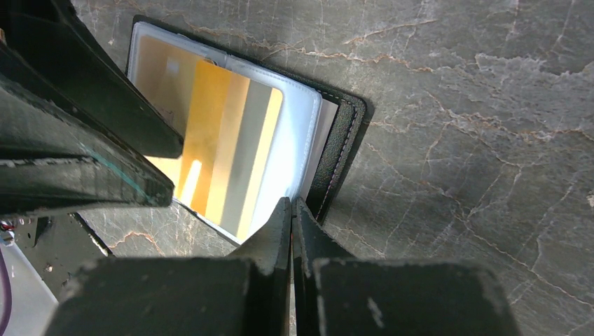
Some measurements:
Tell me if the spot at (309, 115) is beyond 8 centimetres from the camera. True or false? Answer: True
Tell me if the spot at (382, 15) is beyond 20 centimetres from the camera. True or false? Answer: False
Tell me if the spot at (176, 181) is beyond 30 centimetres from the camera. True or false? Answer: False
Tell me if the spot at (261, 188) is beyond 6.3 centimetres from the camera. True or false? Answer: True
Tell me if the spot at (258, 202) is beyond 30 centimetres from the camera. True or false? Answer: False
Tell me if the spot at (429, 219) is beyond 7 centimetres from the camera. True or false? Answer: True
